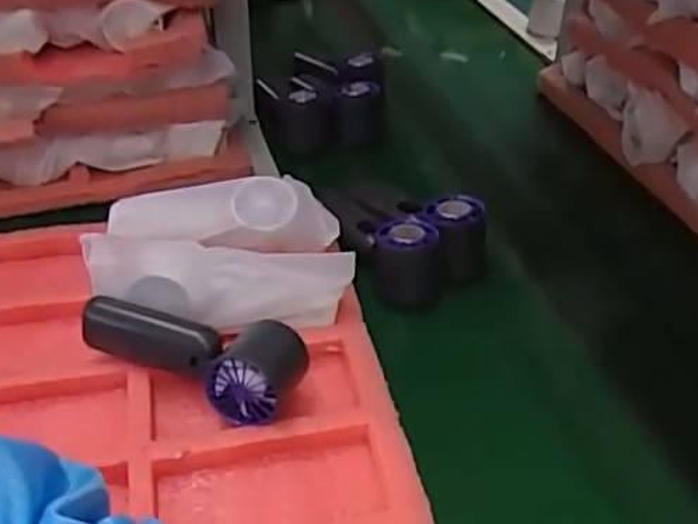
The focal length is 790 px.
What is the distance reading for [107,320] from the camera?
54.2 cm

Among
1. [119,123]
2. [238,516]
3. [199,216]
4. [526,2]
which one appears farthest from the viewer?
[526,2]

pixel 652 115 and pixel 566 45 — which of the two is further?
pixel 566 45

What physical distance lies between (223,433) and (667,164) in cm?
53.5

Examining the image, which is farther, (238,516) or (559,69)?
(559,69)

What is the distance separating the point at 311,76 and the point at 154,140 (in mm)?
256

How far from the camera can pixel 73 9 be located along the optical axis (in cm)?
67.4

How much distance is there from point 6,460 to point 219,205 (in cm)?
33.1

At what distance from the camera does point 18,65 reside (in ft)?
2.196

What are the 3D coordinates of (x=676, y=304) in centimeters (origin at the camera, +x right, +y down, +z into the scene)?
(32.0, 4.2, 77.4)

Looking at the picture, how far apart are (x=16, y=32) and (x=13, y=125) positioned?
0.081 metres

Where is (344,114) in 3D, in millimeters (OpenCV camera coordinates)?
(-5, -163, 865)

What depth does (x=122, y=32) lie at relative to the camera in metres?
0.696

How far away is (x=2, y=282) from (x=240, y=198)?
0.217m

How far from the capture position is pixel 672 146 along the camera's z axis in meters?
0.789

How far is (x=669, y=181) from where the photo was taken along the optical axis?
0.775 m

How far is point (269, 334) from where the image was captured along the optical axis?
537 millimetres

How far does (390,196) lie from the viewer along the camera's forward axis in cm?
74.3

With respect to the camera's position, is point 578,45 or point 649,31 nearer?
point 649,31

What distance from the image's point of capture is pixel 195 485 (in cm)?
49.6

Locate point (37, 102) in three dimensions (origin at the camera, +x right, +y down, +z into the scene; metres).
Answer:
(-0.277, -0.141, 0.694)

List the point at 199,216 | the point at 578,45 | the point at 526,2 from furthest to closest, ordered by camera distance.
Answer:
1. the point at 526,2
2. the point at 578,45
3. the point at 199,216

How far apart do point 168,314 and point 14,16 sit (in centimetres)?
31.2
